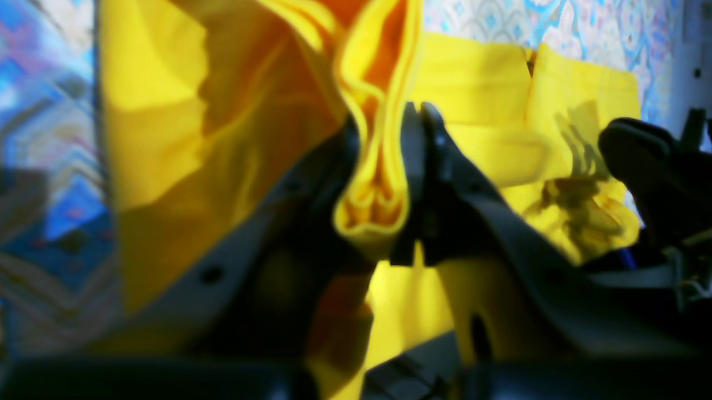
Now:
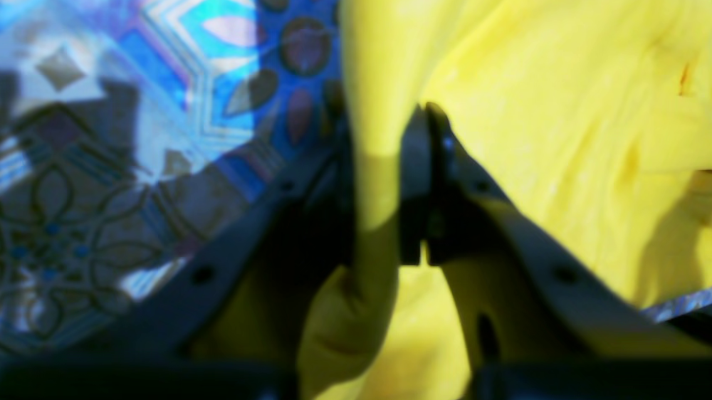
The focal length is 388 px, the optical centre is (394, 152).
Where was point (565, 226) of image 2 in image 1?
hidden
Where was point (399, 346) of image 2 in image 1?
hidden
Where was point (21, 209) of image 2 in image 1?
out of view
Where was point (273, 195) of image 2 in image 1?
on the gripper
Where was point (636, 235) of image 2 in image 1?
hidden
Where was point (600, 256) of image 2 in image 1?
hidden
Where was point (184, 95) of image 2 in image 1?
out of view
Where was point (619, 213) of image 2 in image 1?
hidden
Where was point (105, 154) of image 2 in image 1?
out of view
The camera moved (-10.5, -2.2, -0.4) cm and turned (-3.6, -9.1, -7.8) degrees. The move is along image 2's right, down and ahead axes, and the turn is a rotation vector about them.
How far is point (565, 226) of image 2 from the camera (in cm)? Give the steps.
Match in image 1: hidden, so can't triangulate
Estimated depth ≈ 19.3 cm
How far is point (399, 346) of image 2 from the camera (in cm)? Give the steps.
Match in image 1: hidden, so can't triangulate
Estimated depth ≈ 14.6 cm
